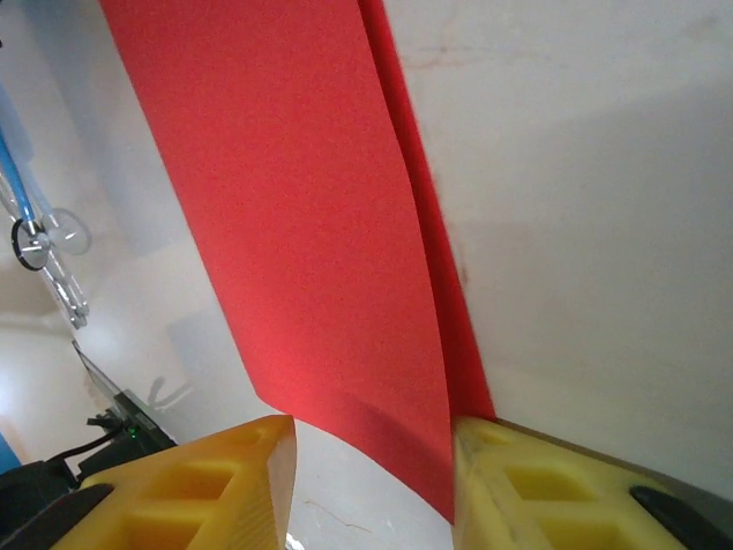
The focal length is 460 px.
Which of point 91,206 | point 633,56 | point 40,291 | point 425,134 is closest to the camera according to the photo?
point 633,56

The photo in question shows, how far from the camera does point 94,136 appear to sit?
0.19m

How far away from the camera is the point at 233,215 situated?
0.13 metres

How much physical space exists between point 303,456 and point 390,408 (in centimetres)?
8.5

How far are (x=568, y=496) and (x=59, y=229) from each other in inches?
15.12

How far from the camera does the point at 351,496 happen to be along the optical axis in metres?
0.16

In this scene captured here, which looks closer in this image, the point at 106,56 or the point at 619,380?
the point at 619,380

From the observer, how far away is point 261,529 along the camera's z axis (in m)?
0.07

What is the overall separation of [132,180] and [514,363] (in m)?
0.16

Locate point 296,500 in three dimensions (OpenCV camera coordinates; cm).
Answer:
(-3.2, 10.4, 20.8)

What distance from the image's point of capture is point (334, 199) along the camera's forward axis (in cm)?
9.2

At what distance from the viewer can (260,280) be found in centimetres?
13.0

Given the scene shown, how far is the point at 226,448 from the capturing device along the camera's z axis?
7.5cm

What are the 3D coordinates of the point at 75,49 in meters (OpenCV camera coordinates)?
(-0.103, -0.080, 0.159)

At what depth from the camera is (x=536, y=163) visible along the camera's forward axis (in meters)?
0.06

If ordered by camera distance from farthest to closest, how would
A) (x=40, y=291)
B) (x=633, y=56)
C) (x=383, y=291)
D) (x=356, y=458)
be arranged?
(x=40, y=291)
(x=356, y=458)
(x=383, y=291)
(x=633, y=56)

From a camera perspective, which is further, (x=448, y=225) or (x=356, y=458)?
(x=356, y=458)

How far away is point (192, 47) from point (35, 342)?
685 millimetres

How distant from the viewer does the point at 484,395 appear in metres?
0.09

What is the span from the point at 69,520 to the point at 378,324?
0.06 metres

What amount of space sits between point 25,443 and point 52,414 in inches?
1.83

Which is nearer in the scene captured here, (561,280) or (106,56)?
(561,280)

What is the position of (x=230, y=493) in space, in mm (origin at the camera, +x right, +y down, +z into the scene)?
(-19, 30, 62)
